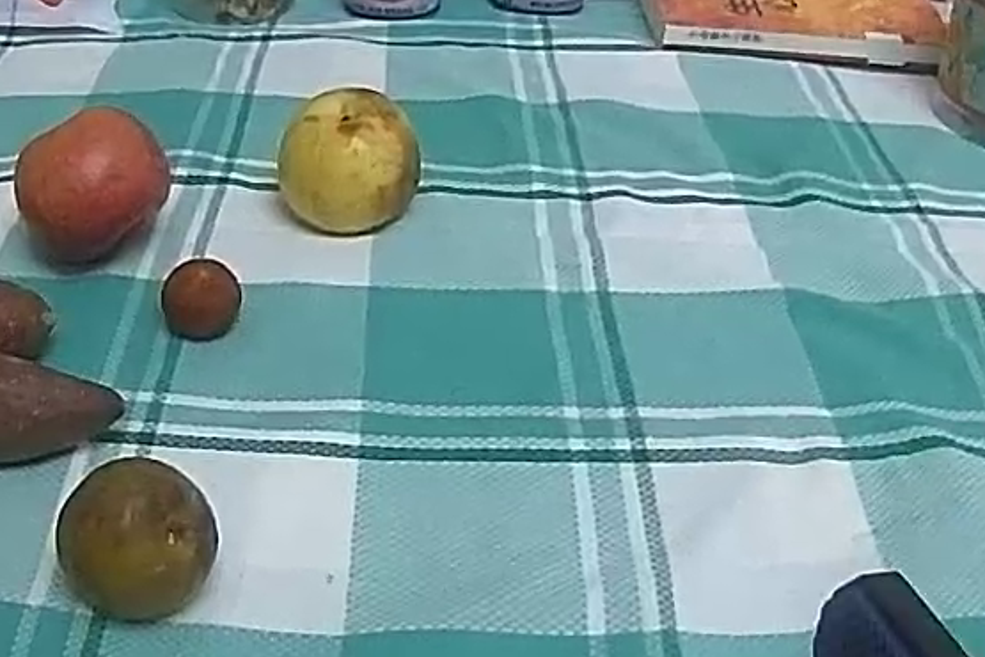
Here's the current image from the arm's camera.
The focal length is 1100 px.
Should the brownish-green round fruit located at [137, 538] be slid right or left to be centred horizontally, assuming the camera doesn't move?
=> Right
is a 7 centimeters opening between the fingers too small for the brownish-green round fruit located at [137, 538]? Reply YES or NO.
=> NO
